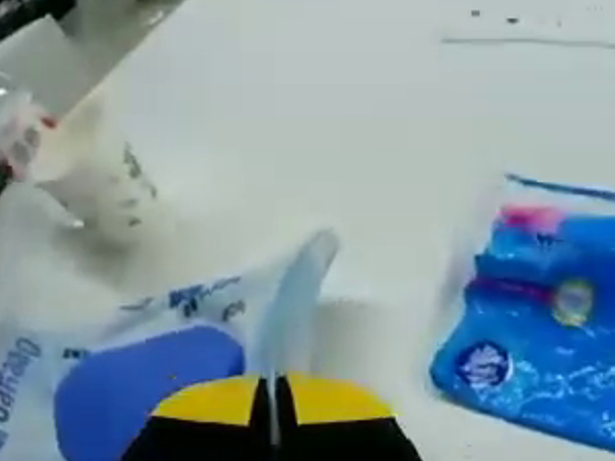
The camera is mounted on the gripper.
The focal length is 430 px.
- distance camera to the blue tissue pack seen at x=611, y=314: 137 millimetres
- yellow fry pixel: no yellow fry visible
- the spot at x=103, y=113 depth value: 240 millimetres
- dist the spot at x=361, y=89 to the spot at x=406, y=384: 205 millimetres
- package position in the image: x=124, y=388
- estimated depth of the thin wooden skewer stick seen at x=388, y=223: not visible
